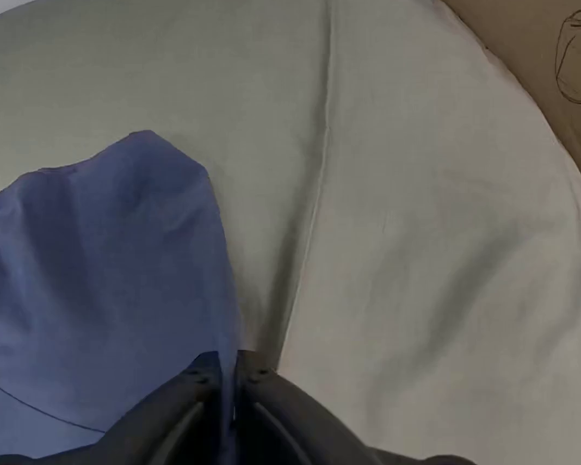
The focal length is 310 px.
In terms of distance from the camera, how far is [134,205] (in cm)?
17.3

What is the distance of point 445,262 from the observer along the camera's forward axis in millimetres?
189

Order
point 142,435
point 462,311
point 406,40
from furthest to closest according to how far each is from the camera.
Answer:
point 406,40
point 462,311
point 142,435

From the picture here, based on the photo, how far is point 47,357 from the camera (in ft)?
0.39

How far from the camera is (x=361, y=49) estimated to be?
30.9 centimetres

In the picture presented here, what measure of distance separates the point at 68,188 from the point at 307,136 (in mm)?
174

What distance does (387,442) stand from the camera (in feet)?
0.44

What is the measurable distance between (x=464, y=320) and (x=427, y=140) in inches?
5.85

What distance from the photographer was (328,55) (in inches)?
11.46

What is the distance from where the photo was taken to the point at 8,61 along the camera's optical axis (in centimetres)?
25.9

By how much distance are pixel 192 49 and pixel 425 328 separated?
1.054 feet

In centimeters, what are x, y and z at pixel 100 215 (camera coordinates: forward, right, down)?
(16.5, -11.6, -1.1)

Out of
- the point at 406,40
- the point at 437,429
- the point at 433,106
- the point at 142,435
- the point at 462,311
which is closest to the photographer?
the point at 142,435

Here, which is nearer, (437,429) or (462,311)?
(437,429)

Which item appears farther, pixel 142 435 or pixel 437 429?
pixel 437 429

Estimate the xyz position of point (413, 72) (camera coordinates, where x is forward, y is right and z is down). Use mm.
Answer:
(301, 143, -172)

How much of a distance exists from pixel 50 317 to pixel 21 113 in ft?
0.76

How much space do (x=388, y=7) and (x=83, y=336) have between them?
1.894ft

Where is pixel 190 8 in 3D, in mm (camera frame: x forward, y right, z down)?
(333, -121, -306)

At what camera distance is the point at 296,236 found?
0.598ft

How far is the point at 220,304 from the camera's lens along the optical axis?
0.505 feet

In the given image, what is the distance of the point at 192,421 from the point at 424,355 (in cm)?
13.7
